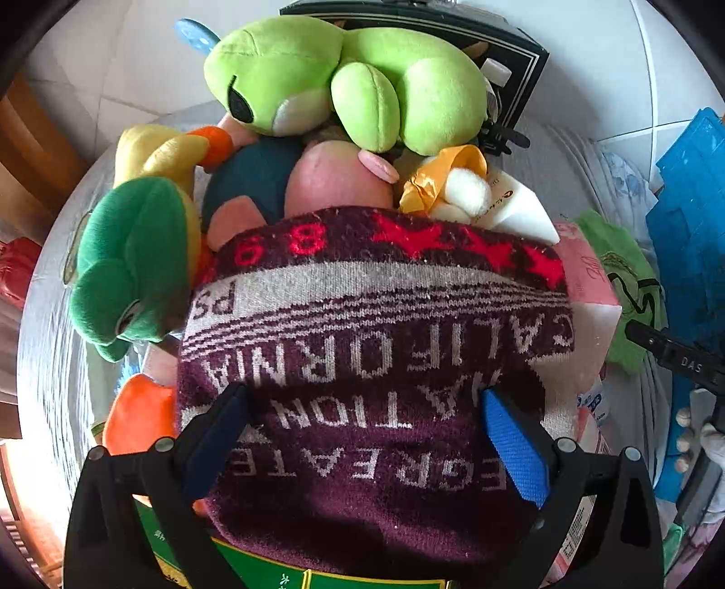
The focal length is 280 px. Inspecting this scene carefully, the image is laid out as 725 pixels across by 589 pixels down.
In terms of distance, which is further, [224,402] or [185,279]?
[185,279]

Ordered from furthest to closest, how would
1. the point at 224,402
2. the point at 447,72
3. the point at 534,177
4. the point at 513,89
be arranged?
the point at 534,177 → the point at 513,89 → the point at 447,72 → the point at 224,402

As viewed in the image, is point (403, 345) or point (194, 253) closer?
point (403, 345)

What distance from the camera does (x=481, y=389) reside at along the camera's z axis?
0.339 ft

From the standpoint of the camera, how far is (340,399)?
0.098m

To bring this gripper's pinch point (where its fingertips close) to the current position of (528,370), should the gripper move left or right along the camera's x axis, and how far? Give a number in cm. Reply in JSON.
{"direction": "right", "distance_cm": 7.3}

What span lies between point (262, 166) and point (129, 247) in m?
0.100

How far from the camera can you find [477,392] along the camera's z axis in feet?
0.338

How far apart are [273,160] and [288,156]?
1.1cm

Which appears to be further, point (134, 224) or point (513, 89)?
point (513, 89)

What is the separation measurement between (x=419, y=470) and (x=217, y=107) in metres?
0.544

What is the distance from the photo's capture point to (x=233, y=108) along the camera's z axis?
13.1cm

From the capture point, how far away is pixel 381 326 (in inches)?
3.83

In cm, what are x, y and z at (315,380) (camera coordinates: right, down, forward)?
(-1.7, 2.7, 9.8)

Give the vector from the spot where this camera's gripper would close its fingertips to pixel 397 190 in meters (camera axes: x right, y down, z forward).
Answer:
(0.020, -0.101, 0.021)

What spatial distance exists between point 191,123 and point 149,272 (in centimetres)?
40.1

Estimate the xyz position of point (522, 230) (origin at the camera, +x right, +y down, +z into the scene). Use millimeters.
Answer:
(82, -38, 121)

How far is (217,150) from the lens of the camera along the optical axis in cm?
15.4

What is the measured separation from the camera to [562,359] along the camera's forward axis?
4.10 inches

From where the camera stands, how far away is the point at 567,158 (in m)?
0.318

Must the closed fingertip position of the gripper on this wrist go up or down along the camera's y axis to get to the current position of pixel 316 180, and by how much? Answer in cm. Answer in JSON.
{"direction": "up", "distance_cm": 10.4}

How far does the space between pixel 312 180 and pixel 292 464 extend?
0.472 feet

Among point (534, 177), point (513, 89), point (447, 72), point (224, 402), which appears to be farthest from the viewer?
point (534, 177)

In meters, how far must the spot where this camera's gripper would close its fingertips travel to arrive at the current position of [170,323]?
0.115

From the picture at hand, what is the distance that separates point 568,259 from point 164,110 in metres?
0.650

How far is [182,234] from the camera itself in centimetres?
12.7

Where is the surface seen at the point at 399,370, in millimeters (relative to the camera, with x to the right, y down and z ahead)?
(13, 23, 98)
